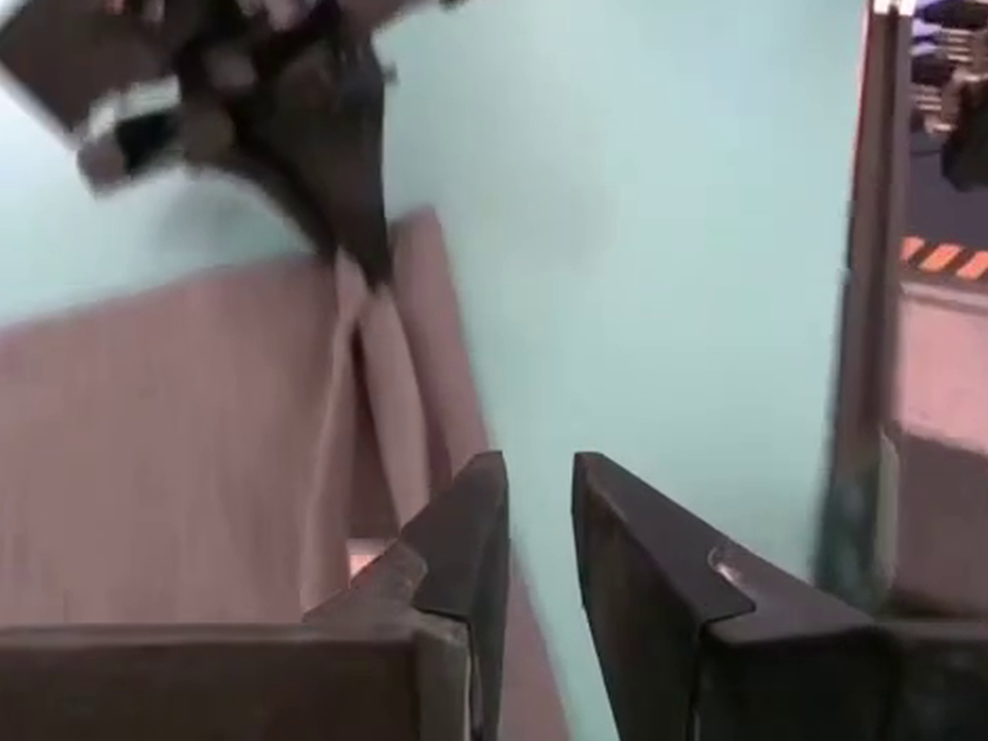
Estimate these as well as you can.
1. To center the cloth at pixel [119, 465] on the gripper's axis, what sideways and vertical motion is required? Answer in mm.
Move 135 mm left and 59 mm down.
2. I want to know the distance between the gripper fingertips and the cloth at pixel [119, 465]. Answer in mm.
I estimate 188 mm.
